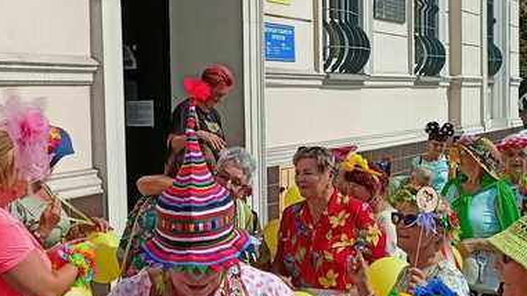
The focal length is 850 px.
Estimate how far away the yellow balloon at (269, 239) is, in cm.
505.3
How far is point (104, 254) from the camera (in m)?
4.262
